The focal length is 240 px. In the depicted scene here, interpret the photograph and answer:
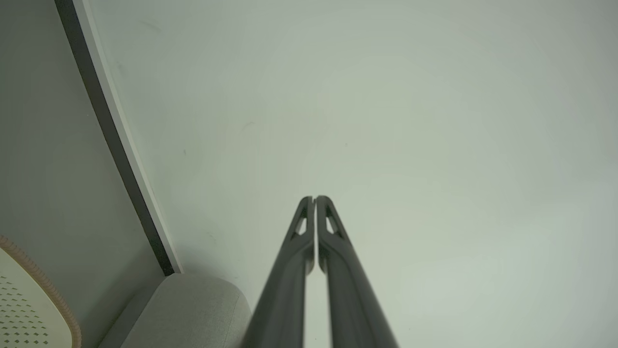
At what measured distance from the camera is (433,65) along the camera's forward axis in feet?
1.663

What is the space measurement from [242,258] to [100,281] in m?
0.371

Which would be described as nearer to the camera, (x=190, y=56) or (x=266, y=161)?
(x=190, y=56)

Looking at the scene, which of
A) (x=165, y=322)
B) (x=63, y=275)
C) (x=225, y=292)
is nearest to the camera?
(x=63, y=275)

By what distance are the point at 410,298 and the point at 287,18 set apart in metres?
0.948

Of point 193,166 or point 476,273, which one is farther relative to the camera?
point 476,273

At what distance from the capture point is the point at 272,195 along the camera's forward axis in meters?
0.664

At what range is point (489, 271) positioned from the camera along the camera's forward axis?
788 mm

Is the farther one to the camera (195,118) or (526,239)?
(526,239)

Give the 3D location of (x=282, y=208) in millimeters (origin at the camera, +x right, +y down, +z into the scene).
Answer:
(-79, 69, 684)

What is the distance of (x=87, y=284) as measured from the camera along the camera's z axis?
1.685ft

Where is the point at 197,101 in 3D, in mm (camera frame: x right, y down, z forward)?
(-262, -195, 544)

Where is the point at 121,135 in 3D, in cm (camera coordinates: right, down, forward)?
(-47.1, -12.4, 57.2)

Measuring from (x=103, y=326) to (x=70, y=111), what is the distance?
516mm

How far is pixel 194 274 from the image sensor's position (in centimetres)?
81.9

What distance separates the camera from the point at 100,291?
0.551m

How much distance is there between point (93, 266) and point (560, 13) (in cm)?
118.6

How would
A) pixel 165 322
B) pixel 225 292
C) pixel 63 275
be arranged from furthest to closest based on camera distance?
pixel 225 292, pixel 165 322, pixel 63 275

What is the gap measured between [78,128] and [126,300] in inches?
18.53

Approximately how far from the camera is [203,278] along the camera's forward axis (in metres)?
0.745

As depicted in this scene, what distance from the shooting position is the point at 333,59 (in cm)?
50.2

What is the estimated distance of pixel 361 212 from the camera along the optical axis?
689 millimetres

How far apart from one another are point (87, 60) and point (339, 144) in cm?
60.4
